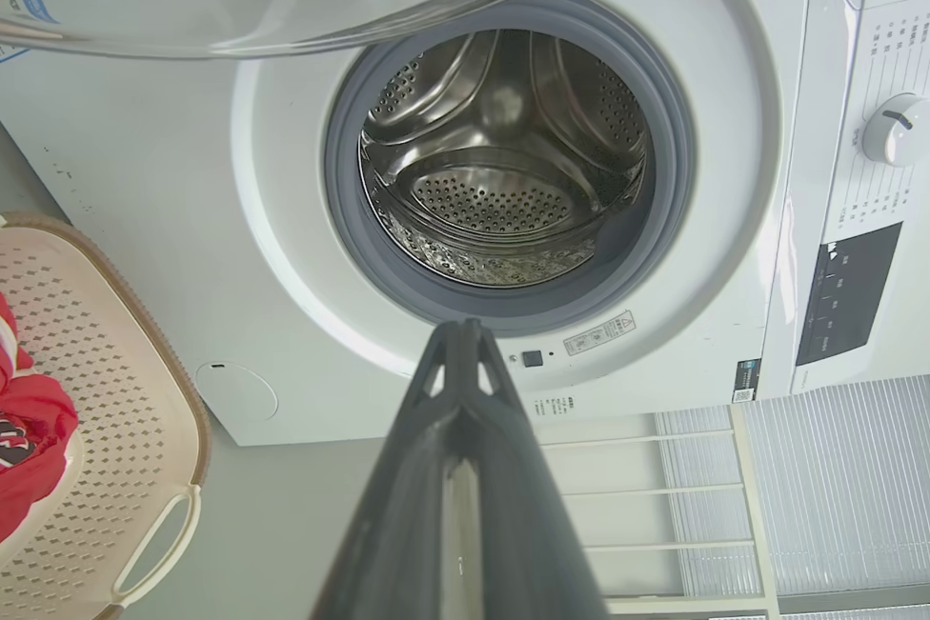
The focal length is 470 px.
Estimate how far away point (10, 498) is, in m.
0.362
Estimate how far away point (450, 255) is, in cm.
55.5
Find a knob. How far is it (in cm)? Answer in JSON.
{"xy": [906, 122], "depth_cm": 36.6}
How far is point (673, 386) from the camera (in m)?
0.547
